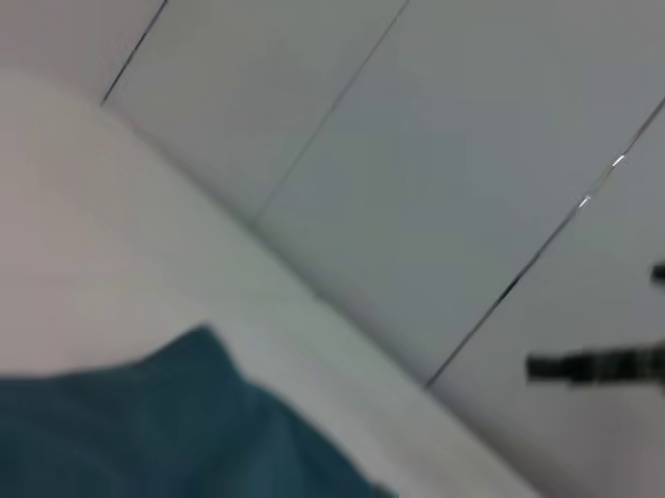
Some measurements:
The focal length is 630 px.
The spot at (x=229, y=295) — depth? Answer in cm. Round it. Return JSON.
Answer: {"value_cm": 71}
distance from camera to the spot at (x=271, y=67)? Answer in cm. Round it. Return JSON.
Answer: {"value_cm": 100}
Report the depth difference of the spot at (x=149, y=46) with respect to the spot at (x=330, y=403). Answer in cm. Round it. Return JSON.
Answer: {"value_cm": 47}
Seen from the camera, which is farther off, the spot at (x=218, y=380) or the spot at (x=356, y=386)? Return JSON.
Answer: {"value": "spot at (x=356, y=386)"}
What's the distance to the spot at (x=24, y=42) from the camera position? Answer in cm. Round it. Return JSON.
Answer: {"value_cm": 96}
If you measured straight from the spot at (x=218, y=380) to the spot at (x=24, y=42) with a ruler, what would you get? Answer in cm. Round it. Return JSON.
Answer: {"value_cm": 79}
